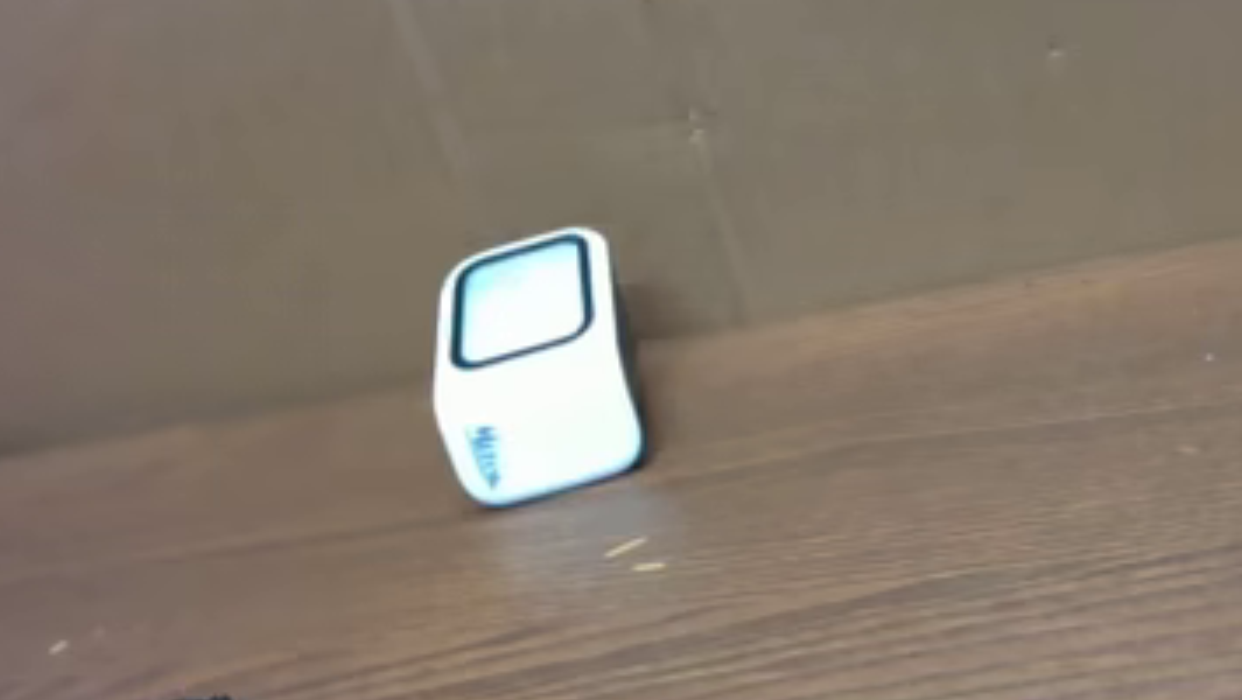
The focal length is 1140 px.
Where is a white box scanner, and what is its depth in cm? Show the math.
Location: (540, 421)
Endpoints: (437, 386), (626, 350)
Span in pixels = √((626 − 437)² + (386 − 350)²) = 192 px
True span ≈ 9.2 cm
Depth = focal length × true span / span in pixels = 1140 × 9.2 / 192 = 54.6 cm
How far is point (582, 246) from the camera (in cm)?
58.8
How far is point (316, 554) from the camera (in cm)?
55.2
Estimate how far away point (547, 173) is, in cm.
65.2
